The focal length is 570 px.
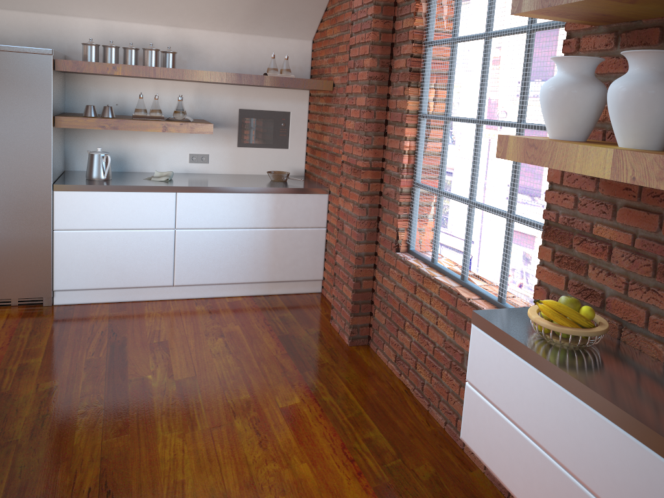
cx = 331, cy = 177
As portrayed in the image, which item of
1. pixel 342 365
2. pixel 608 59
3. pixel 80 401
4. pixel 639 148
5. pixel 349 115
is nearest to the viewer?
pixel 639 148

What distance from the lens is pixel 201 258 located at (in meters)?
4.28

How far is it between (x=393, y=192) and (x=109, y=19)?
274cm

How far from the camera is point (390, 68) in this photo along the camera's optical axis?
4100 millimetres

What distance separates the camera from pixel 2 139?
3.74 m

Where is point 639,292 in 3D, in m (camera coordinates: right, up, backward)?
(0.93, -0.35, -1.73)

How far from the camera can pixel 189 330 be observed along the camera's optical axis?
3749 millimetres

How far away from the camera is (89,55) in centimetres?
406

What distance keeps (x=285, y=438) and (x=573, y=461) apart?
1.48 meters

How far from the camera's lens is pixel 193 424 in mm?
2691

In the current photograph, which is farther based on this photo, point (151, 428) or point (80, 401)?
point (80, 401)

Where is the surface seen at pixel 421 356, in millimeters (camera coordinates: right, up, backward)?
(476, -949, -3022)

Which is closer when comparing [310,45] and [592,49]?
[592,49]

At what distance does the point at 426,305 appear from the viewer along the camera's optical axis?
9.88ft

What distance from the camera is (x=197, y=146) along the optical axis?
486 cm

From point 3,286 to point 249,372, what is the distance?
6.26ft

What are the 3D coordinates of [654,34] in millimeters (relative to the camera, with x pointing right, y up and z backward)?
(958, 423, -1694)

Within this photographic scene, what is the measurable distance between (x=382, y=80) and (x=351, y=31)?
0.49 m

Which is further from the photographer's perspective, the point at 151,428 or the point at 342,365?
the point at 342,365

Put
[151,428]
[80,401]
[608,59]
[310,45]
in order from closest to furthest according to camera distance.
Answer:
1. [608,59]
2. [151,428]
3. [80,401]
4. [310,45]

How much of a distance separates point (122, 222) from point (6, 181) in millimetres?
781

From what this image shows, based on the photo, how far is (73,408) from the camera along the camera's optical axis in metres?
2.76

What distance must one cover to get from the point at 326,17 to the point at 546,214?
3094 mm
